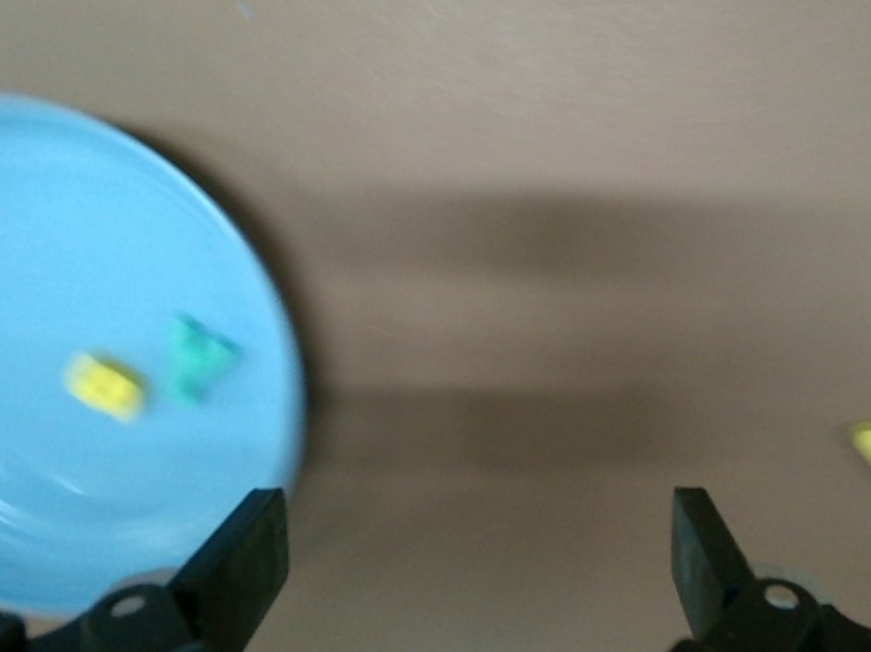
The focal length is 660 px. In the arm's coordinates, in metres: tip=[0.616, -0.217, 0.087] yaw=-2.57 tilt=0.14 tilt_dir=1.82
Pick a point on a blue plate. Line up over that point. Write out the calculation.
Blue plate: at (81, 231)
Going straight down, the gripper lands at: (507, 358)
Gap right in the image ≈ -0.161 m
Gap up in the image ≈ 0.055 m
Image right, in the arm's axes = (cos(yaw), sin(yaw)) = (cos(-2.57), sin(-2.57)) = (-0.841, -0.541)
Image up, in the arm's axes = (-sin(yaw), cos(yaw)) = (0.541, -0.841)
Move = gap right · image right + gap up · image up = -0.161 · (-0.841, -0.541) + 0.055 · (0.541, -0.841) = (0.165, 0.041) m
New position = tip + move = (0.616, -0.217) + (0.165, 0.041) = (0.781, -0.176) m
Distance to move = √(0.165² + 0.041²) = 0.170 m
Already lined up (within 0.02 m)? 0.170 ≥ 0.02, so no
